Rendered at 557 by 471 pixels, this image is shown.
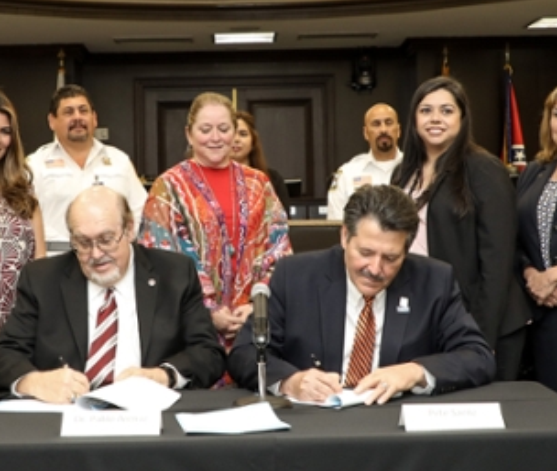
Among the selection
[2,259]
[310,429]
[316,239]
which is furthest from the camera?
[316,239]

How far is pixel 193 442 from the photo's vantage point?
2.03 m

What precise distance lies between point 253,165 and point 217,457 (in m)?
3.54

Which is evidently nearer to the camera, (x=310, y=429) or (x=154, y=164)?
(x=310, y=429)

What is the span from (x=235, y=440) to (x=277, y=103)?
8673 millimetres

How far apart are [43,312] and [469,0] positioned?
6.17m

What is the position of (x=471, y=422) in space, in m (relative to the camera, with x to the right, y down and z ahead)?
(0.38, 0.37, 2.12)

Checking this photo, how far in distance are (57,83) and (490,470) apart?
27.8 feet

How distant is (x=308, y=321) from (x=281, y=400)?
0.37 meters

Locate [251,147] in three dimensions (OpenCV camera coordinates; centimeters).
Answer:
(-14, -46, 545)

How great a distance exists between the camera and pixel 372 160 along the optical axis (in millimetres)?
6292

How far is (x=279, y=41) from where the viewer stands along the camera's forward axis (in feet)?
32.3

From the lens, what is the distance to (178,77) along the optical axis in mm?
10447

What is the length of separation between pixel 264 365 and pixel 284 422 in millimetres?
346

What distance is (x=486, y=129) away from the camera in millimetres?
10180

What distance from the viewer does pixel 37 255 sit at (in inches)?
133

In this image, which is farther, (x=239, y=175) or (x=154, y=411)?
(x=239, y=175)

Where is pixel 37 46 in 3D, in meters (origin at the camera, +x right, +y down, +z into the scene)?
(-2.28, -1.79, 9.82)

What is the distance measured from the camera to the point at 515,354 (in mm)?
3318

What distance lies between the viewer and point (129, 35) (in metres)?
9.22

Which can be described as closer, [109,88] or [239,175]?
[239,175]

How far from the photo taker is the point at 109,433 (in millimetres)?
2057

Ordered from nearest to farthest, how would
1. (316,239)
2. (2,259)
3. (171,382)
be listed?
1. (171,382)
2. (2,259)
3. (316,239)
